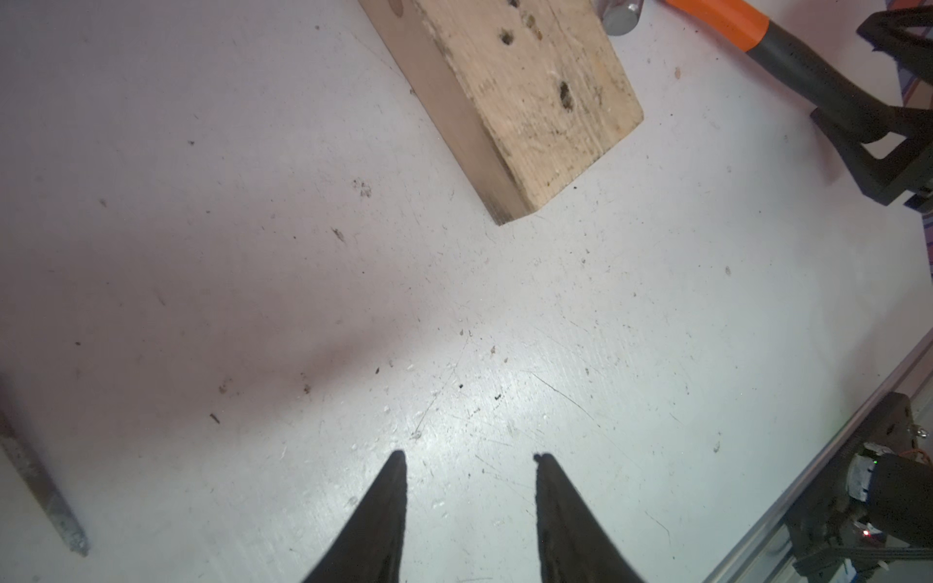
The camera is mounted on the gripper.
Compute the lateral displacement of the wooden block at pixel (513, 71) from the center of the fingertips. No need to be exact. Close to 2 cm to the right.
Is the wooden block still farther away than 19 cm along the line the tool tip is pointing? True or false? False
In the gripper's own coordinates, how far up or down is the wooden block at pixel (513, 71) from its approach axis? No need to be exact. It's 10 cm up in the gripper's frame.
